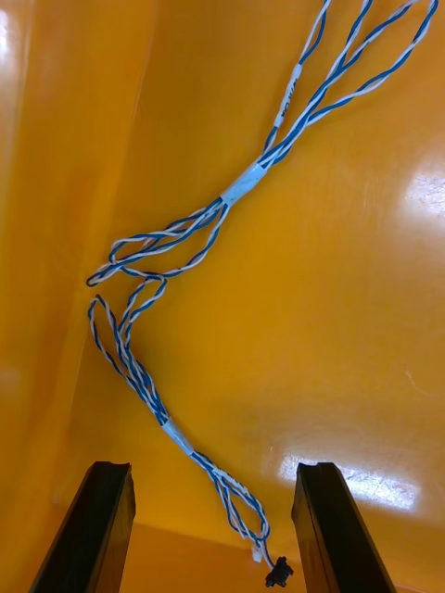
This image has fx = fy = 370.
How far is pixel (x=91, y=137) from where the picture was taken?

10.9 cm

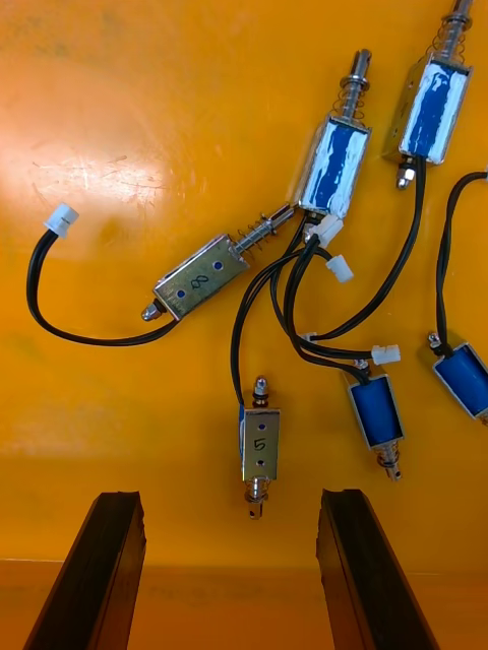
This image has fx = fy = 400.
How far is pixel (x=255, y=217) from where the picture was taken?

14.0 cm

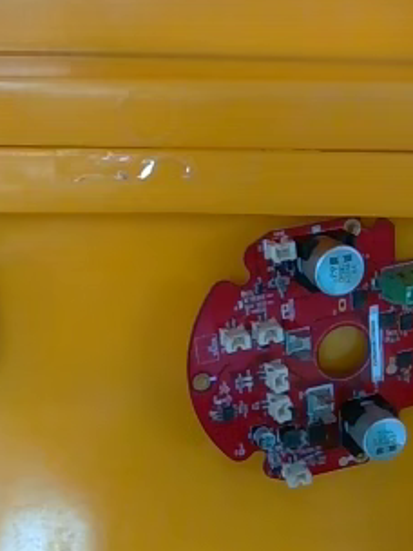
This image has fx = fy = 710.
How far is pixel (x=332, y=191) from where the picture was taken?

17.0 cm

